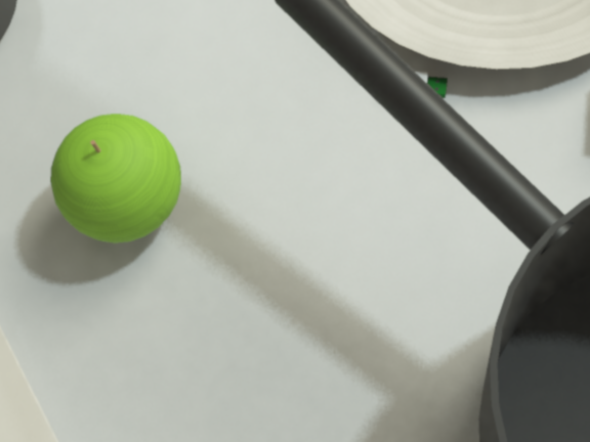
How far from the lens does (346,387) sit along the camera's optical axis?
506 millimetres

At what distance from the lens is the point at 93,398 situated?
1.703ft

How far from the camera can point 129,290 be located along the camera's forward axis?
542 millimetres

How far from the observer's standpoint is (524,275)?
1.339 ft

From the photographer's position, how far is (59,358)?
0.531 m

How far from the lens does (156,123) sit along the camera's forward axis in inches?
23.01

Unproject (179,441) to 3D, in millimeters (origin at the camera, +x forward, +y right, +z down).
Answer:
(504, -63, 120)

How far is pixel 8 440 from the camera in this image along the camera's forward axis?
0.510m

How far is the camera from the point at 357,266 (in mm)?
532

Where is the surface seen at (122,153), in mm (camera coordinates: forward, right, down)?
(501, -93, -36)

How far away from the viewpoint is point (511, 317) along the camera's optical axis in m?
0.448

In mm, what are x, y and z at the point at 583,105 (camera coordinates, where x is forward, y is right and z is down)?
(556, 170, -68)
